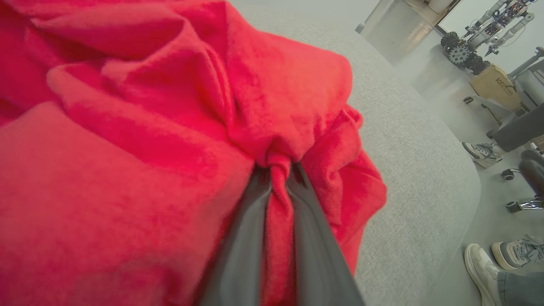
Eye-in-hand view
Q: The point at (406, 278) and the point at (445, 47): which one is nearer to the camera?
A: The point at (406, 278)
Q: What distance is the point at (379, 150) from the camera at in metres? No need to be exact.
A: 0.25 m
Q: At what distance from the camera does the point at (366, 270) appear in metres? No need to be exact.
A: 0.17 m
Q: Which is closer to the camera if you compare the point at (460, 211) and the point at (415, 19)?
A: The point at (460, 211)
